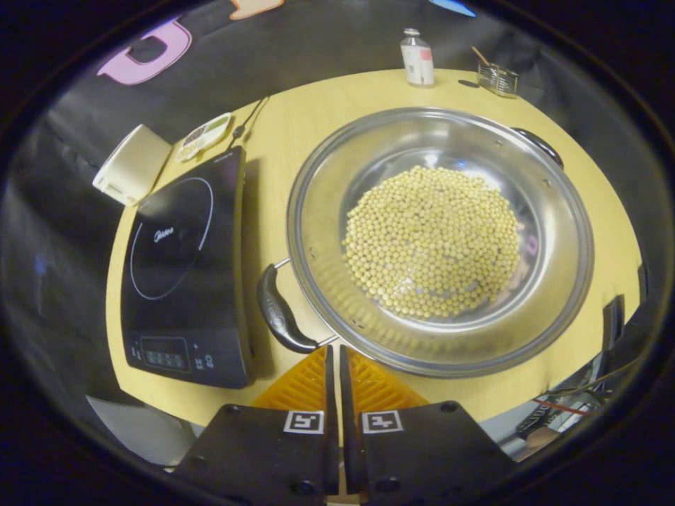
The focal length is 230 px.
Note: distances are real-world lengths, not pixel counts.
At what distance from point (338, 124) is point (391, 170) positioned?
174 millimetres

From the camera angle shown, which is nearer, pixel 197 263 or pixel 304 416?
pixel 304 416

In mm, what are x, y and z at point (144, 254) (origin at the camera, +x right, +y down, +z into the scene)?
(-299, 1, 254)

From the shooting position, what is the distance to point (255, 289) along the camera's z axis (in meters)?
0.262

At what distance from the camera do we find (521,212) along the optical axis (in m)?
0.196

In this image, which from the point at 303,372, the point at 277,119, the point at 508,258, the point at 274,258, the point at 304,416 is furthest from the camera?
the point at 277,119

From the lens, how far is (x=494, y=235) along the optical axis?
20.6 cm

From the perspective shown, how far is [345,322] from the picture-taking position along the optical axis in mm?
157

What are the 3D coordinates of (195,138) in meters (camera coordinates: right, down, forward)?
(-0.367, -0.344, 0.428)

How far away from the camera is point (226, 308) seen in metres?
0.200

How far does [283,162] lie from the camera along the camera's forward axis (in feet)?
1.079

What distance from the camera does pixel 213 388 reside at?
22.8 cm

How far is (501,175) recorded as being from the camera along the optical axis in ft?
0.674

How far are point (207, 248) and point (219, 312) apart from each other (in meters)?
0.086

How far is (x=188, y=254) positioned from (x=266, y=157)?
230 mm

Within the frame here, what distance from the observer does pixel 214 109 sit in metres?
0.427

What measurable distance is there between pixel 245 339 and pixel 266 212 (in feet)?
0.630

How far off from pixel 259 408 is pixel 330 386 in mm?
39

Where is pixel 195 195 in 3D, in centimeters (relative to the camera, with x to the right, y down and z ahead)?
(-20.3, -9.4, 26.7)

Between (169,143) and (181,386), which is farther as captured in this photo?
(169,143)

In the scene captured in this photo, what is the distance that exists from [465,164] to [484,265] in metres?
0.144

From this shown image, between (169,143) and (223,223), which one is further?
(169,143)

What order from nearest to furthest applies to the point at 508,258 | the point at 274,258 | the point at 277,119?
the point at 508,258
the point at 274,258
the point at 277,119
